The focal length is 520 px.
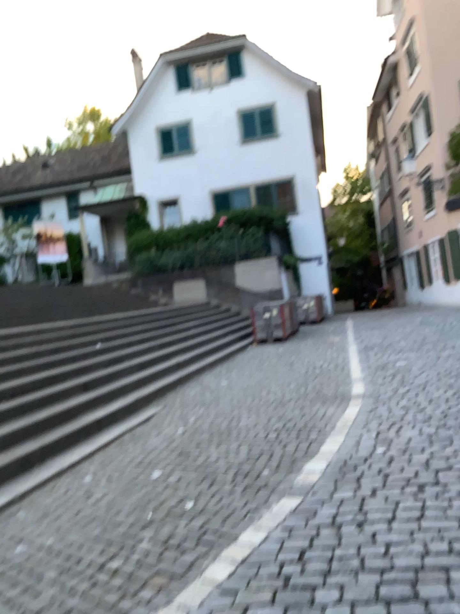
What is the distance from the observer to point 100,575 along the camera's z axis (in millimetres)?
2689

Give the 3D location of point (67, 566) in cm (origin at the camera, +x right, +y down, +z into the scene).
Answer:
(-88, 145, 282)

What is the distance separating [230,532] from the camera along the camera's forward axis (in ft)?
9.85

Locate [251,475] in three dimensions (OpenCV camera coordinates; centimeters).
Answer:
(17, 132, 390)

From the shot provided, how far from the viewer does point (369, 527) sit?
280 centimetres

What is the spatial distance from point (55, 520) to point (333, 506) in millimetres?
1825

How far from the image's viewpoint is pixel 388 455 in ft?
12.4

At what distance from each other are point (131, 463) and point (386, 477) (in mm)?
2124

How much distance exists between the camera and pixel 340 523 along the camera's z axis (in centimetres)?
291

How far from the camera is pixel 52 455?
14.9 ft

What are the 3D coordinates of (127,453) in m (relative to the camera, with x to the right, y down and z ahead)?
(-0.92, 1.39, 4.68)

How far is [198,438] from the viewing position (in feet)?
16.2

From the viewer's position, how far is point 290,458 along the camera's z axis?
4141 millimetres

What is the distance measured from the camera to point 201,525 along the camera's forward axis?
3154 mm
